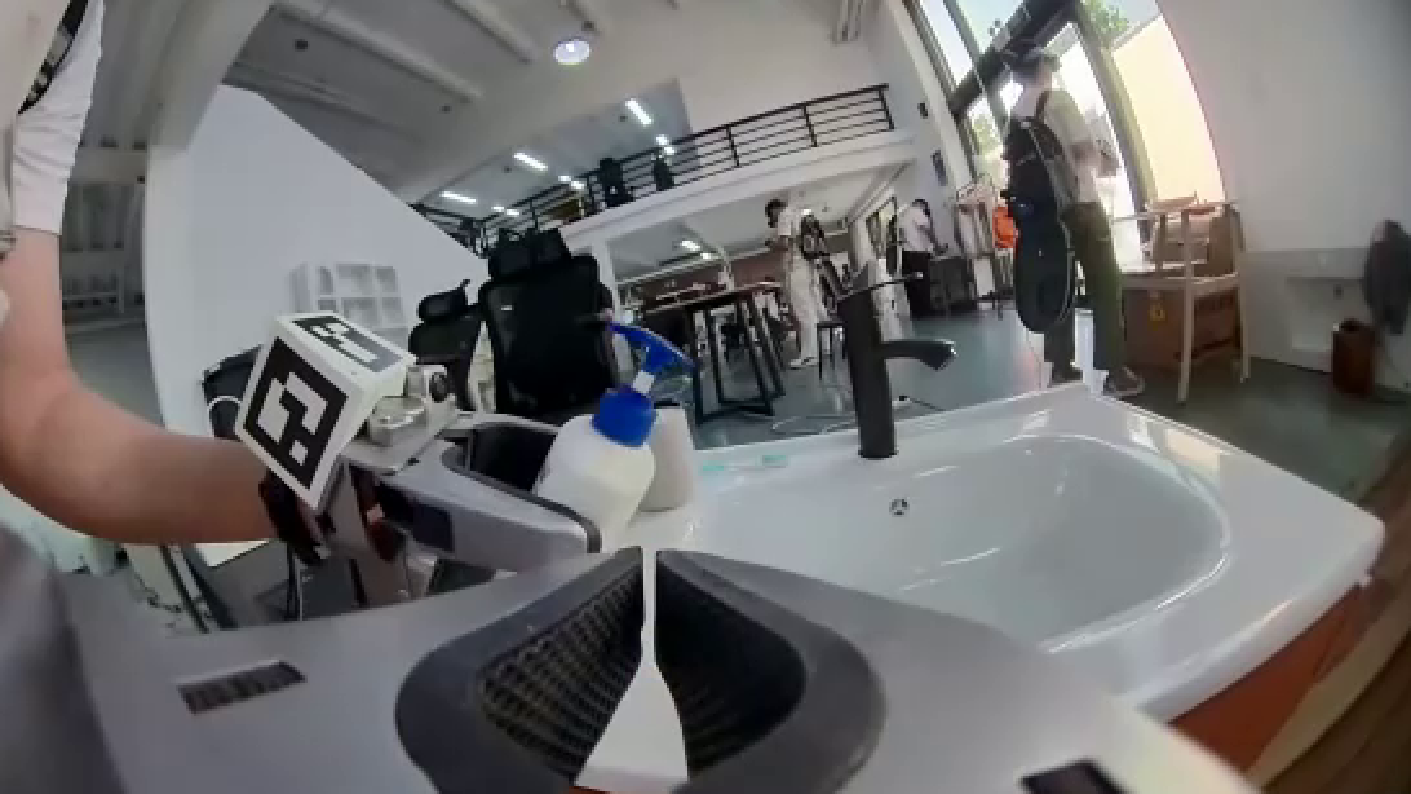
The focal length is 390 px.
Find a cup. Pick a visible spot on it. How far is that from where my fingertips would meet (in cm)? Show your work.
Where the fingertips would meet: at (628, 540), depth ≈ 10.7 cm
Cup: at (668, 446), depth ≈ 39.2 cm
Ahead = object depth − fingertip depth = 39.2 − 10.7 = 28.5 cm
Right of the fingertips ≈ 2.3 cm
Down from the fingertips ≈ 3.8 cm
Distance = √(ahead² + right² + down²) = √(28.5² + 2.3² + 3.8²) = 28.8 cm
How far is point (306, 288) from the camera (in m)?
2.725
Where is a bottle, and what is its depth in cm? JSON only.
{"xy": [606, 440], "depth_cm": 18.6}
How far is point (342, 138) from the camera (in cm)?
640.0
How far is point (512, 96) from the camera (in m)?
6.587
